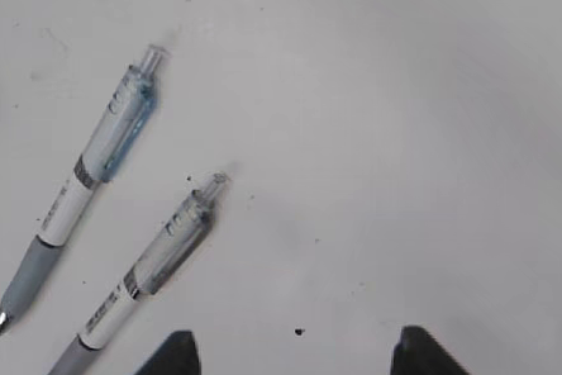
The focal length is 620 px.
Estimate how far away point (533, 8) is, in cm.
21.4
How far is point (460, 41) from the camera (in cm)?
22.1
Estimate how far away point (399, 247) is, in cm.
23.8
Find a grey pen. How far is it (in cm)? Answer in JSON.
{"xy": [133, 101], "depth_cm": 25.2}
